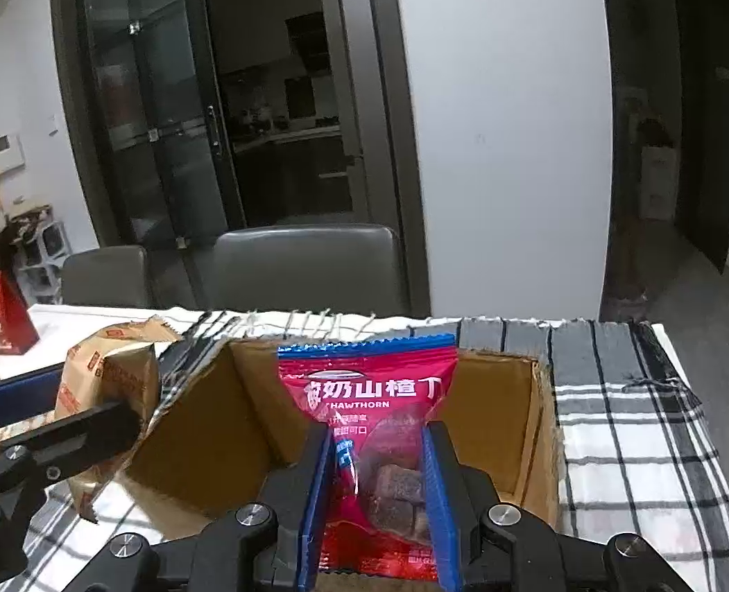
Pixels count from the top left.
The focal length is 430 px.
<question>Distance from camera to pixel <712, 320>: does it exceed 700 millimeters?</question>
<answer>yes</answer>
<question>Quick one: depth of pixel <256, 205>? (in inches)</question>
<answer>136.9 inches</answer>
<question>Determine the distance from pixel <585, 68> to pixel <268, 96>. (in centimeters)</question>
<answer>325.6 centimeters</answer>
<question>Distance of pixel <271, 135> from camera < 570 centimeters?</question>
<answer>yes</answer>
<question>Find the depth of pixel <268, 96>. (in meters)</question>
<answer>3.590 meters</answer>
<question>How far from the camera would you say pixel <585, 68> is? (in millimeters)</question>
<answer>969 millimeters</answer>
